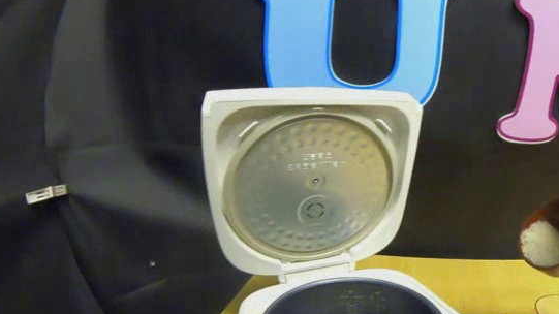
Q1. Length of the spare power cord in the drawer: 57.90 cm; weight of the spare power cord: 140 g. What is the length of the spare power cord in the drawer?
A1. 57.90 cm

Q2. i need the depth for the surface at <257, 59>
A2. Around 55.4 cm.

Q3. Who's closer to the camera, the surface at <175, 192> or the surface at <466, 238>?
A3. The surface at <466, 238>.

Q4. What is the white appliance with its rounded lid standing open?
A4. A rice cooker.

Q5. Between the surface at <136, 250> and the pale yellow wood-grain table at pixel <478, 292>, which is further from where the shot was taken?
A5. The surface at <136, 250>.

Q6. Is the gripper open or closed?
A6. The gripper's jaws can't be seen in this photo, so it isn't possible to tell.

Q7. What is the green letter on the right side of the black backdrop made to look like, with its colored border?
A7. The letter there is pink, not green.

